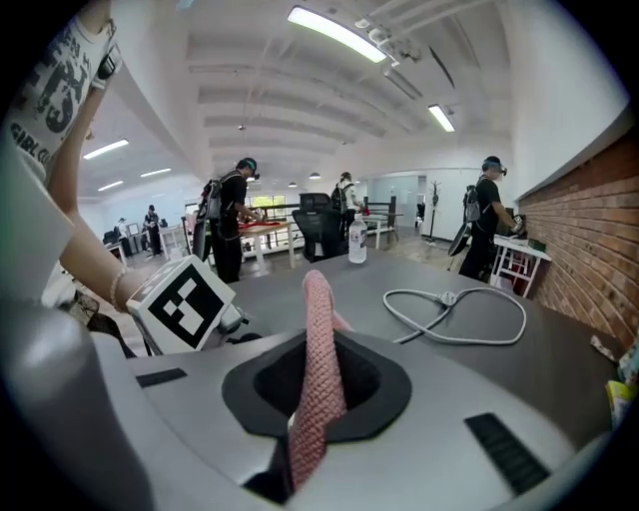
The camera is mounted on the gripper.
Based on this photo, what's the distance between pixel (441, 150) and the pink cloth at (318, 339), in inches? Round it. 220 in
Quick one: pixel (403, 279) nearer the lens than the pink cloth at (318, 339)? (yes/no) No
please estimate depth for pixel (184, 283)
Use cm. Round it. 10 cm
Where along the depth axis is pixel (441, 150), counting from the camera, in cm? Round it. 316 cm
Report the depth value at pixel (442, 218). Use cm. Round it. 384 cm
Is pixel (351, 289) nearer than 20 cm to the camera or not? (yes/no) No
